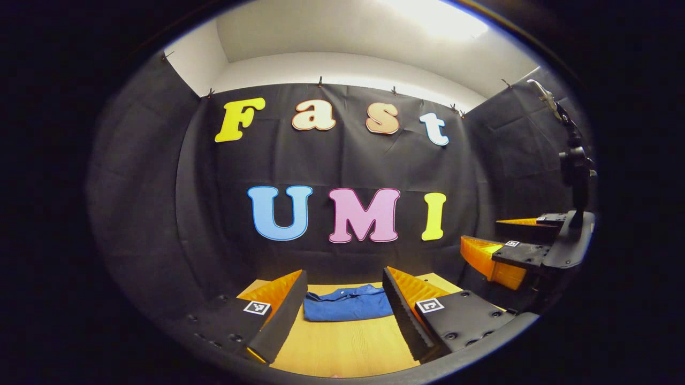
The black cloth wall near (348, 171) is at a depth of 88.0cm.
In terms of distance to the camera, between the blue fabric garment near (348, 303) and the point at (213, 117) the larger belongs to the point at (213, 117).
